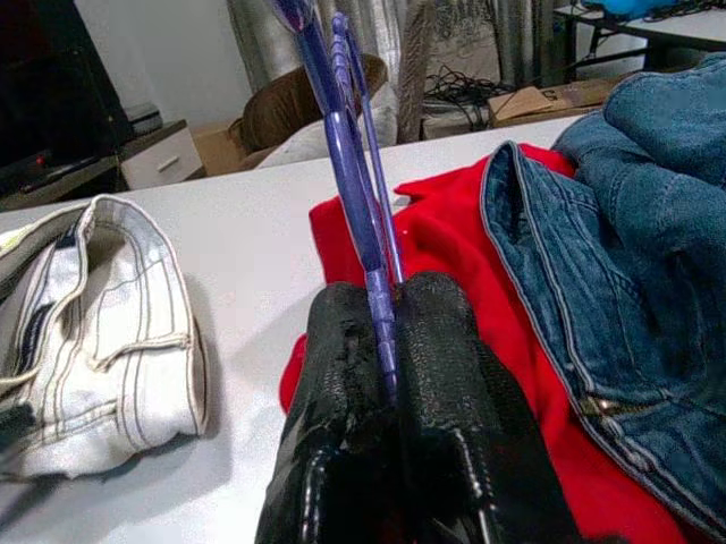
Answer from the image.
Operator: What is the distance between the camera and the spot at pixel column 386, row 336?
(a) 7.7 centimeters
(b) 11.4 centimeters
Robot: a
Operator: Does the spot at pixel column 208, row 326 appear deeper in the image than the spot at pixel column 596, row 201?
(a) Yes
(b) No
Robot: a
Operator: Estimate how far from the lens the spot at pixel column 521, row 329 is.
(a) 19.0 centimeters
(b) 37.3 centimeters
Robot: a
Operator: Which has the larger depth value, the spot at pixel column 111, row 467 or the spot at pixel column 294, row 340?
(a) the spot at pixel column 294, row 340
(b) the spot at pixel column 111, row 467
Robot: a
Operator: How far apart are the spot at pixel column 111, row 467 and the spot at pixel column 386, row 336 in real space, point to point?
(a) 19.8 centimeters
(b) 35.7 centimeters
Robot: a
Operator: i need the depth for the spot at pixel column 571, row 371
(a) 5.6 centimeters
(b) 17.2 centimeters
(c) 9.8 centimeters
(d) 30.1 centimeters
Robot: b
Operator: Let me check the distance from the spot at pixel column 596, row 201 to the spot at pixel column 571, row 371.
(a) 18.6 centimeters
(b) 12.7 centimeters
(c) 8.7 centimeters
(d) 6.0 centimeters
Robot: c
